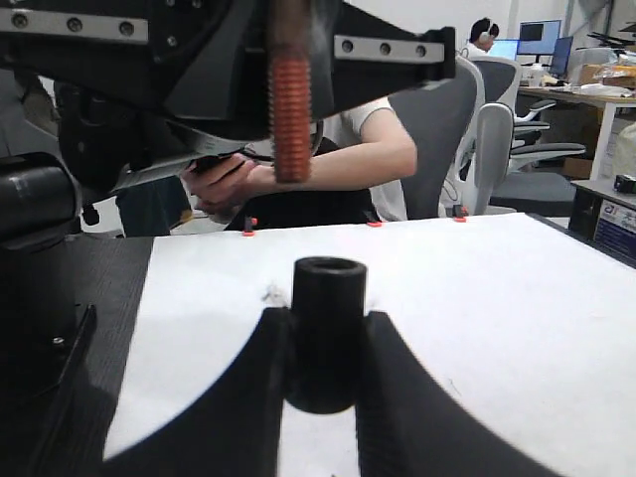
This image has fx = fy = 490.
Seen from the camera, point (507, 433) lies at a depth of 348 millimeters.
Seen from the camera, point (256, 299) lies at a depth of 528 millimeters.
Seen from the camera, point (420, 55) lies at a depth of 168 millimeters.
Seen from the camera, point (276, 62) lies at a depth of 107 millimeters.
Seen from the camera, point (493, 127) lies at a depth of 1218 millimeters.
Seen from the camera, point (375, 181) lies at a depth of 823 millimeters.
